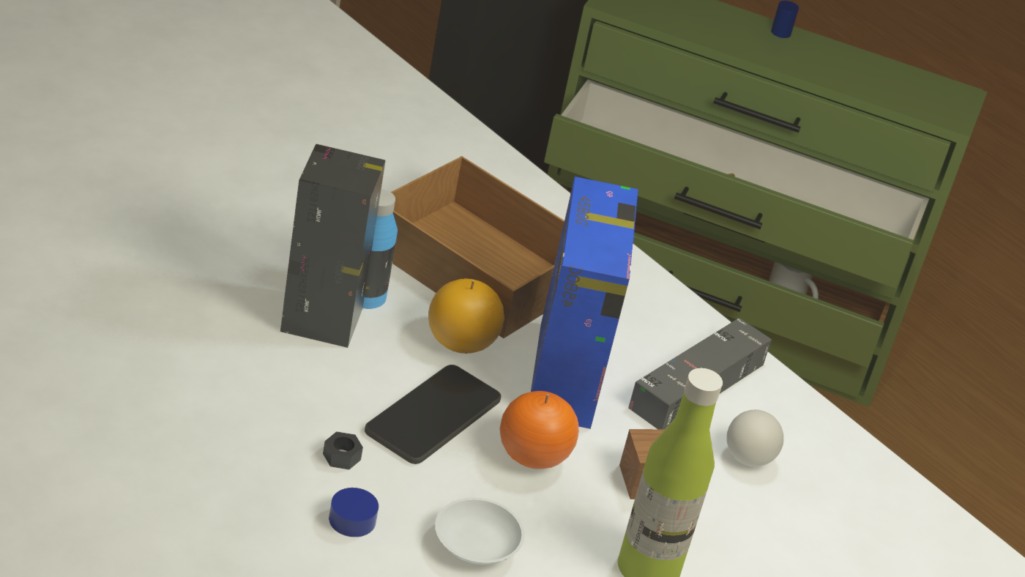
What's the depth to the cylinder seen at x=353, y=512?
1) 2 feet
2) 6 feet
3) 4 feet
2
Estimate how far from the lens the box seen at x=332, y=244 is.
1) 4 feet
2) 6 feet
2
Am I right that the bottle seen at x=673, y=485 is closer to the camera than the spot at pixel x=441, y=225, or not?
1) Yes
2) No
1
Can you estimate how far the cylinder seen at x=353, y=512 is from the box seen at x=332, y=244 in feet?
1 foot
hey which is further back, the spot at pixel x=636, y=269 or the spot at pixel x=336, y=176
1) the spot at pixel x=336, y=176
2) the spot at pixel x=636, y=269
2
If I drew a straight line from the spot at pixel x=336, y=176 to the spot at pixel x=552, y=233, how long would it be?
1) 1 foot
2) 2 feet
1
